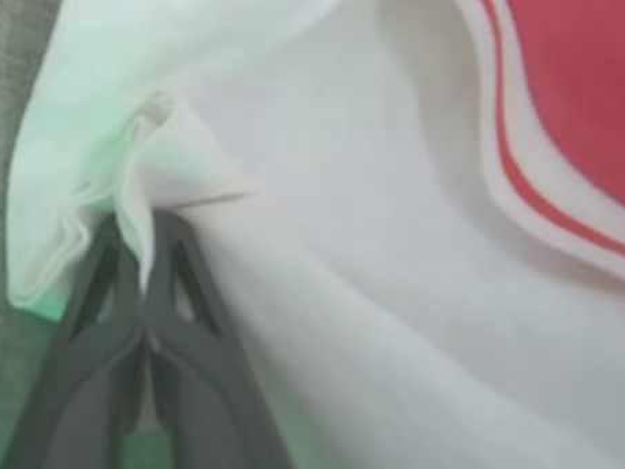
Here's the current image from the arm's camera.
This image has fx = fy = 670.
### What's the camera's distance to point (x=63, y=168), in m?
Approx. 0.084 m

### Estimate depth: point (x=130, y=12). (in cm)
Approx. 8.7 cm

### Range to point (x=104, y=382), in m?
Approx. 0.068 m

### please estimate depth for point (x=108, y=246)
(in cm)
Approx. 8.4 cm

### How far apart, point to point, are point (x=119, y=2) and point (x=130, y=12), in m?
Approx. 0.002 m

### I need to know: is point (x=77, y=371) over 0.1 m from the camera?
No

